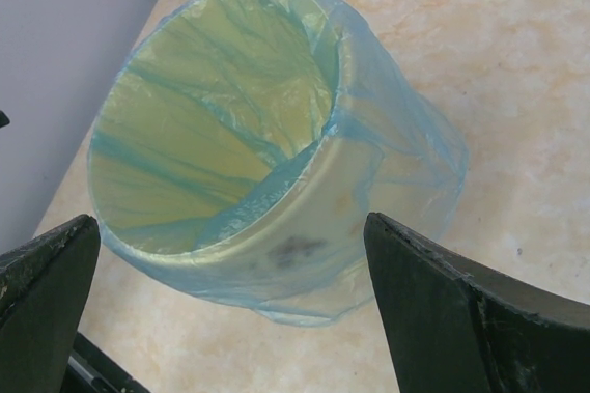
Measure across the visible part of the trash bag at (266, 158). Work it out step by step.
Real span ≈ 22.7 cm
Edges: (143, 271), (386, 50)
Span in the image = √((386 - 143)² + (271 - 50)²) = 328 px
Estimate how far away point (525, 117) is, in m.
0.45
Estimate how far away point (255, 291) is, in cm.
31.8
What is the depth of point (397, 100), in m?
0.30
